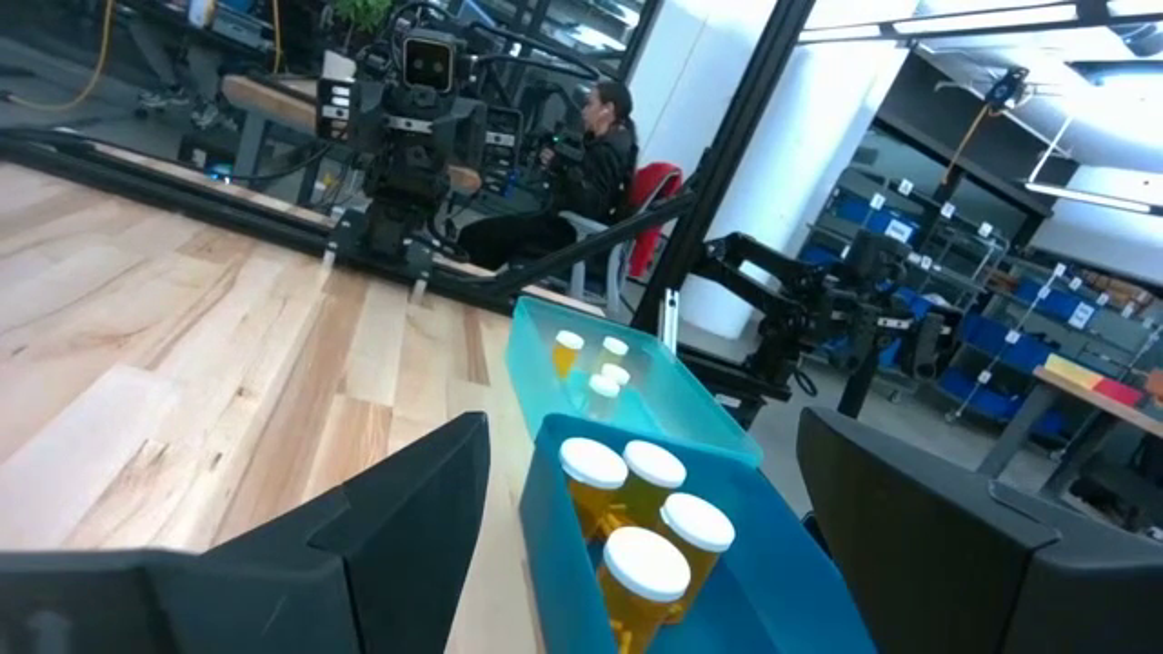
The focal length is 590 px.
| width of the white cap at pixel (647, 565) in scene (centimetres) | 4.4 |
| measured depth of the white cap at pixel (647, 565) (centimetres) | 29.5 |
